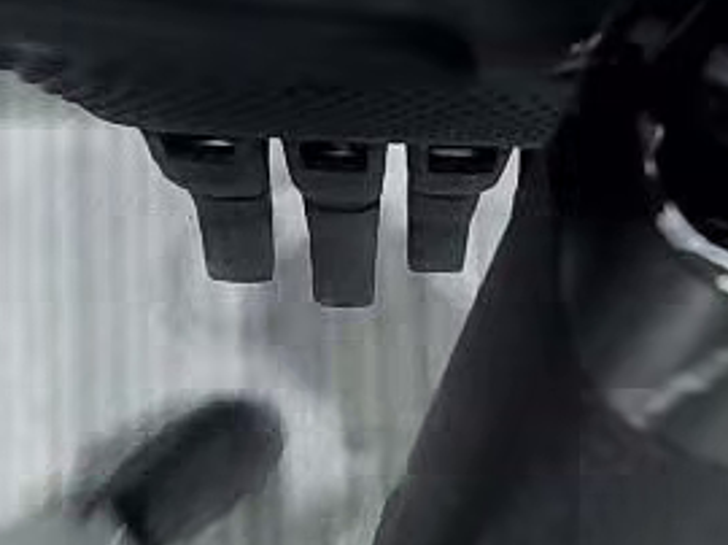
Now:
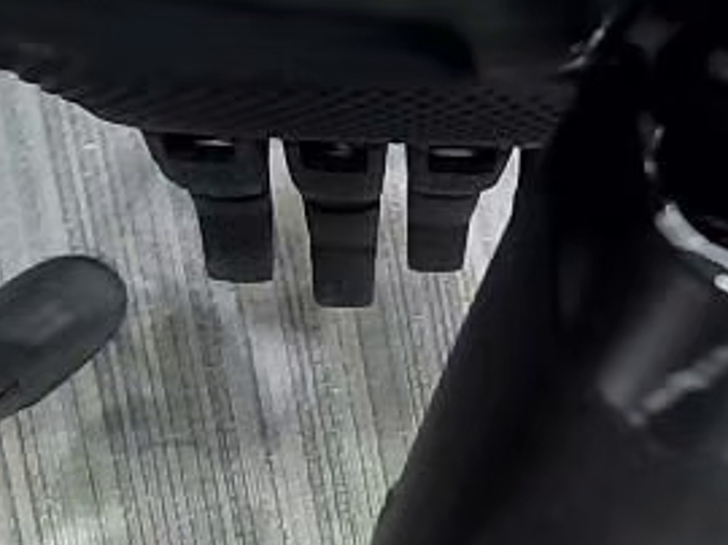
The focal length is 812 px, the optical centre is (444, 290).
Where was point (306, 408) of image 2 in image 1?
out of view
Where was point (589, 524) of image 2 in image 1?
on the gripper
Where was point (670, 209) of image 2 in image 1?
on the gripper
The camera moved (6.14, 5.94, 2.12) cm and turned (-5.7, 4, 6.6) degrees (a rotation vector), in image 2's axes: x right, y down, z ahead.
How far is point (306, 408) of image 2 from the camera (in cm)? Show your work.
Same point in image 1: out of view, so can't triangulate
Estimated depth ≈ 62.3 cm
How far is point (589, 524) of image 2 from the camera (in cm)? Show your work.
Same point in image 1: it moves with the camera, so can't triangulate
Estimated depth ≈ 6.5 cm
